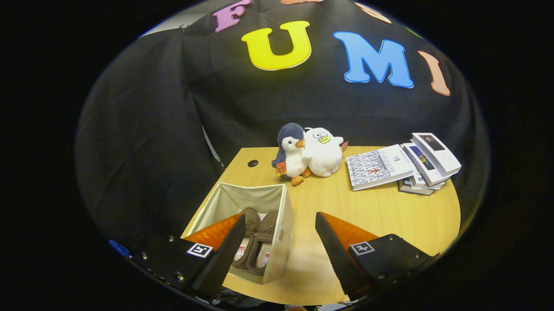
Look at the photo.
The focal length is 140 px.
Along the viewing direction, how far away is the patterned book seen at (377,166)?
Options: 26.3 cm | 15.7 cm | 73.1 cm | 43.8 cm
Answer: 43.8 cm
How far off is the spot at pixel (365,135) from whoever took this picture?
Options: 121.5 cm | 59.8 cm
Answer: 59.8 cm
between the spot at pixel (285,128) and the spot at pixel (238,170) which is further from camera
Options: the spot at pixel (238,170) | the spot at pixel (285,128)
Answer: the spot at pixel (238,170)
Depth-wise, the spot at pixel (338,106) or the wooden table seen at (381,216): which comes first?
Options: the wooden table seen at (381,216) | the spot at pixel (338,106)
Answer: the wooden table seen at (381,216)
